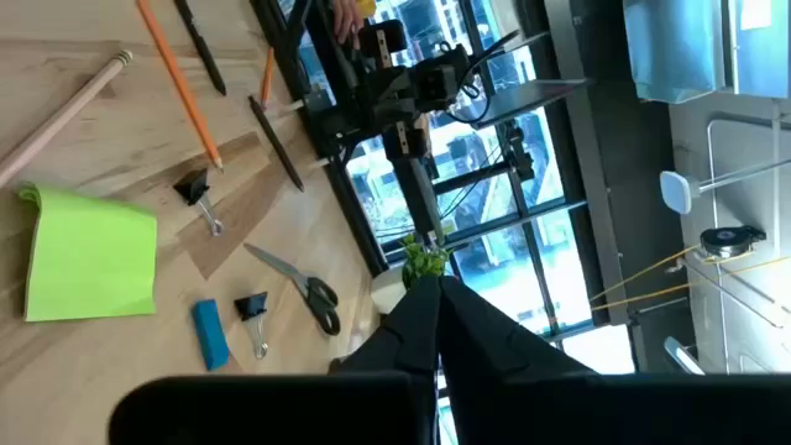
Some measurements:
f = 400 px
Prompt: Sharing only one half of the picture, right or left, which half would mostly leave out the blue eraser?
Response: right

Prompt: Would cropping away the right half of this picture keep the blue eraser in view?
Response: yes

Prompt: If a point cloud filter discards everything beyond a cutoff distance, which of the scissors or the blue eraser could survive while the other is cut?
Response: the blue eraser

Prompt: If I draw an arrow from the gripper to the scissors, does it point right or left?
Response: left

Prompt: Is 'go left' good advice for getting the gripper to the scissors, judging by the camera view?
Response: yes

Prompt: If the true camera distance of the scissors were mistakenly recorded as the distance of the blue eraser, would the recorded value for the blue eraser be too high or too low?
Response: too high

